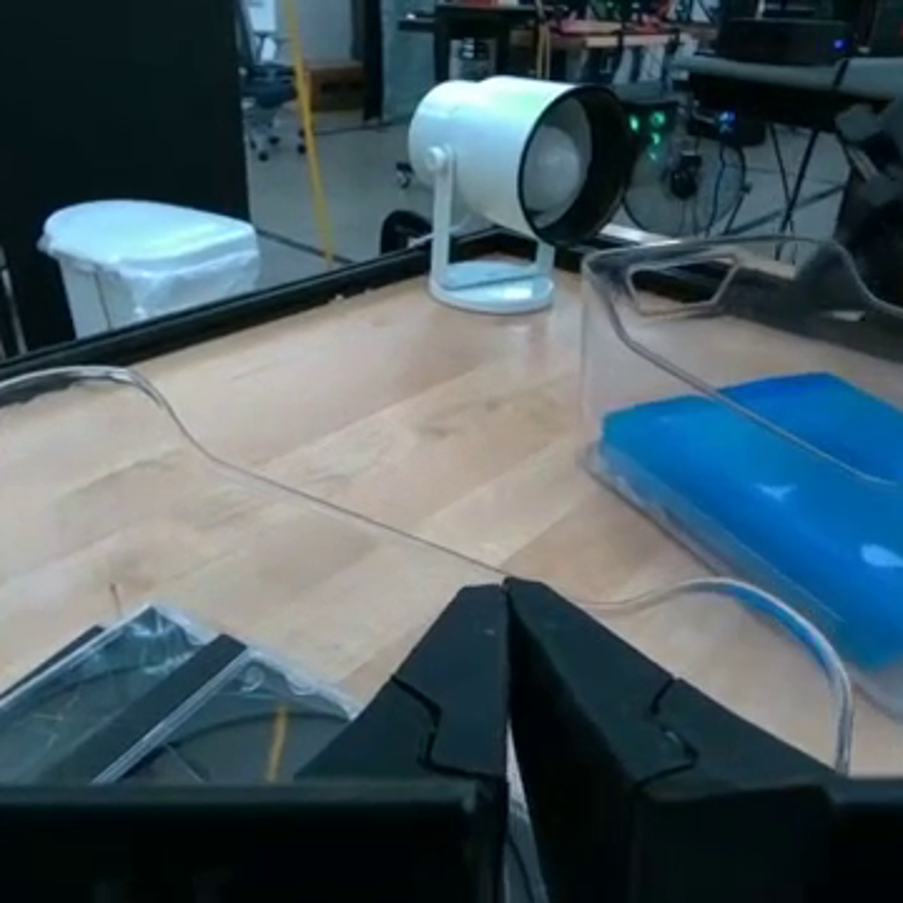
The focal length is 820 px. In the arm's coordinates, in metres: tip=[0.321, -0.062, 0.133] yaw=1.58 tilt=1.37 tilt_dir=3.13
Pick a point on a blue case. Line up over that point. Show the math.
Blue case: at (856, 560)
Spot straight below the gripper: below the image
Offset right in the image ≈ 0.181 m
Offset up in the image ≈ 0.179 m
Image right, in the arm's axes = (cos(yaw), sin(yaw)) = (cos(1.58), sin(1.58)) = (-0.009, 1.000)
Image up, in the arm's axes = (-sin(yaw), cos(yaw)) = (-1.000, -0.009)
Move = offset right × image right + offset up × image up = 0.181 × (-0.009, 1.000) + 0.179 × (-1.000, -0.009) = (-0.181, 0.179) m
Target = tip + move = (0.321, -0.062) + (-0.181, 0.179) = (0.140, 0.117) m
Length of the move = √((-0.181)² + 0.179²) = 0.255 m
Lined up to begin with (within 0.02 m)? 0.255 ≥ 0.02, so no
